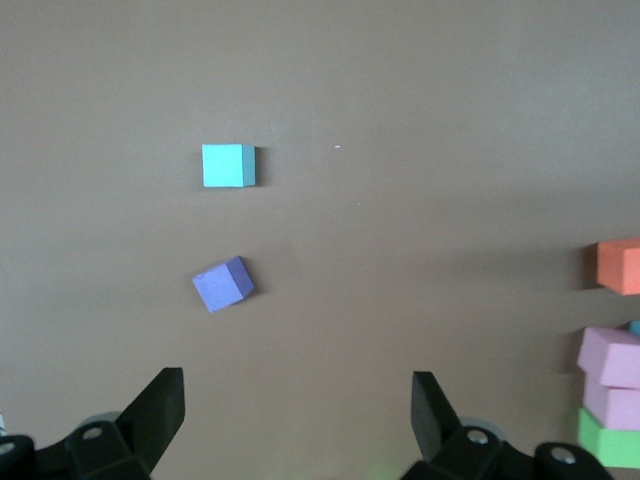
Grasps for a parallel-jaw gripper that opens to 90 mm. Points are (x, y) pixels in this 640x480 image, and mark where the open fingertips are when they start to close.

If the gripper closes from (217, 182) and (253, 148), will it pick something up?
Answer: No

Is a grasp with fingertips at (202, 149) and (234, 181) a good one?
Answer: No

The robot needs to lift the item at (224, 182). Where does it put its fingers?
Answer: [[221, 193], [242, 137]]

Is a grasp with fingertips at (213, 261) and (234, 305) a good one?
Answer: Yes

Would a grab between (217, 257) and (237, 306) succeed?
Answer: Yes

